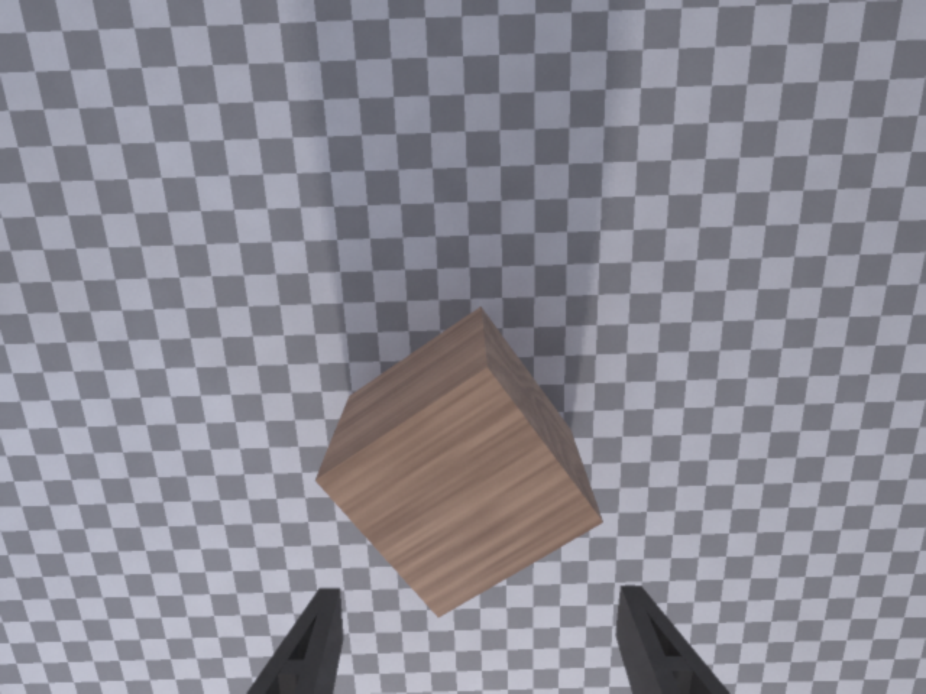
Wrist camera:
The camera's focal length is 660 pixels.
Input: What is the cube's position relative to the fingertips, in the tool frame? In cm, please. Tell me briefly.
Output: 0.4 centimetres left, 1.7 centimetres up and 3.5 centimetres forward, gripper frame.
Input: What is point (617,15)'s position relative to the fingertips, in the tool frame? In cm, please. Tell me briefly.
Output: 4.2 centimetres right, 13.2 centimetres up and 9.1 centimetres forward, gripper frame.
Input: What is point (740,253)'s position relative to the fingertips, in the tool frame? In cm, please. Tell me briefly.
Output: 8.7 centimetres right, 6.2 centimetres up and 9.0 centimetres forward, gripper frame.
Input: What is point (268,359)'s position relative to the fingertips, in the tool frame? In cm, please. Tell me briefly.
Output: 6.9 centimetres left, 2.6 centimetres up and 9.2 centimetres forward, gripper frame.
